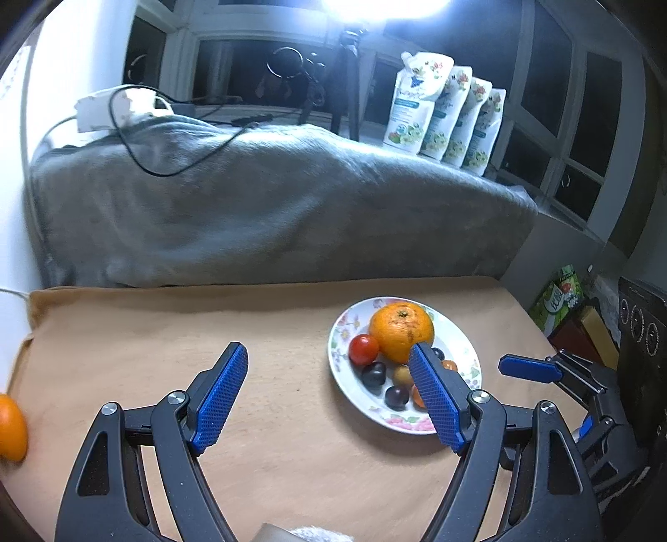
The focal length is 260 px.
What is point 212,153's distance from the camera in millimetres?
210

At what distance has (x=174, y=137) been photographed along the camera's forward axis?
18.7 centimetres

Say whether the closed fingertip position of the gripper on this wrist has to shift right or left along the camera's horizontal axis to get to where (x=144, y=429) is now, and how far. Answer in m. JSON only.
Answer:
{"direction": "left", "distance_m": 0.059}

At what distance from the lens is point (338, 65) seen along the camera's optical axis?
10.54 inches

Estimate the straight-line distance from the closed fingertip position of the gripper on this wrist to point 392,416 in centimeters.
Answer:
12.9

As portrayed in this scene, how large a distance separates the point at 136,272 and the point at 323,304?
241 millimetres

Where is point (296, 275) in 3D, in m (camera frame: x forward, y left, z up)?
(0.310, 0.039, 0.002)

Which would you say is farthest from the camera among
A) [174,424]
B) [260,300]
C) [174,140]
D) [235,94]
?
[235,94]

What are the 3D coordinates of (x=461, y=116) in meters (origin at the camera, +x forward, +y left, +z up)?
(0.411, -0.282, 0.339)

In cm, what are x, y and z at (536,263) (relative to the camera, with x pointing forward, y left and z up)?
(49.7, -53.3, 3.5)

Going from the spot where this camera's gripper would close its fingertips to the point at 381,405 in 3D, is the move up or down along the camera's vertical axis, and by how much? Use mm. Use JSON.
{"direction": "down", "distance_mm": 87}

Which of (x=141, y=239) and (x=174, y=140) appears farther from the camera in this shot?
(x=141, y=239)

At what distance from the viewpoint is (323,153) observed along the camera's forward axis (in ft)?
0.795

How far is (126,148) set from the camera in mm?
180

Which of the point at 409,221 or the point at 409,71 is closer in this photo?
the point at 409,221

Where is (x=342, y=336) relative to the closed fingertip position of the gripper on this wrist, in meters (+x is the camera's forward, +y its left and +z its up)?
(0.138, -0.016, -0.028)

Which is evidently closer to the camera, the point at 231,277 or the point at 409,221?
the point at 231,277

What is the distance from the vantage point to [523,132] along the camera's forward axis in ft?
3.304

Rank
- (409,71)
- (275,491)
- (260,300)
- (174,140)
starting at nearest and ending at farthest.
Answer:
(275,491) < (174,140) < (260,300) < (409,71)

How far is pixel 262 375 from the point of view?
0.776ft

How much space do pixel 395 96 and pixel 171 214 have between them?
0.474m

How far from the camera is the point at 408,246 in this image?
1.134 feet

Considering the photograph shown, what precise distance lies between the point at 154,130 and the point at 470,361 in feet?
1.397

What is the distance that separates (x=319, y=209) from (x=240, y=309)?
0.149 m

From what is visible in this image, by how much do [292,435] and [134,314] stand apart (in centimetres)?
23.0

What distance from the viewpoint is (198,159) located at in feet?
0.677

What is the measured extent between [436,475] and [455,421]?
0.608ft
